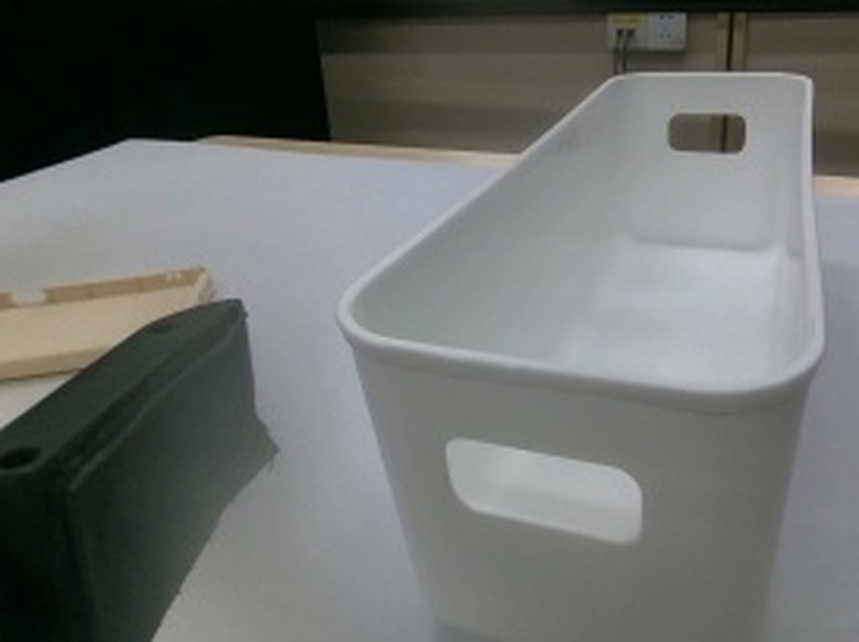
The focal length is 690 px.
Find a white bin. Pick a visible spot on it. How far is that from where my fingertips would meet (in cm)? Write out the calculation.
Where the fingertips would meet: pixel (575, 315), depth ≈ 11.2 cm
White bin: pixel (583, 332), depth ≈ 31.1 cm
Forward = object depth - fingertip depth = 31.1 - 11.2 = 19.9 cm
Right of the fingertips ≈ 2.0 cm
Down from the fingertips ≈ 1.9 cm
Straight-line distance = sqrt(forward^2 + right^2 + down^2) = sqrt(19.9^2 + 2.0^2 + 1.9^2) = 20.1 cm
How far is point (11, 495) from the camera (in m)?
0.06
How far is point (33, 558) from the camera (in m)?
0.06
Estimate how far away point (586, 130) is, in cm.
30.7
